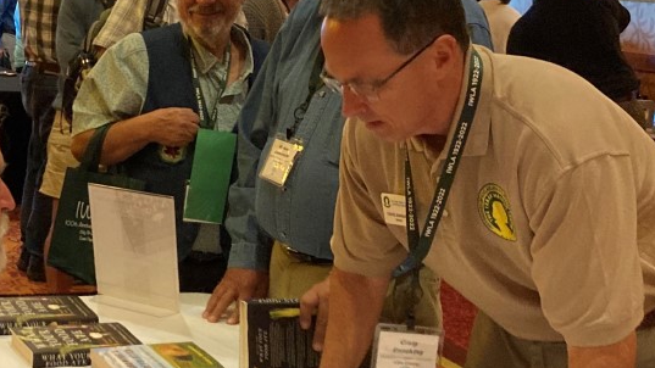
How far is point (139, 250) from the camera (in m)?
2.240
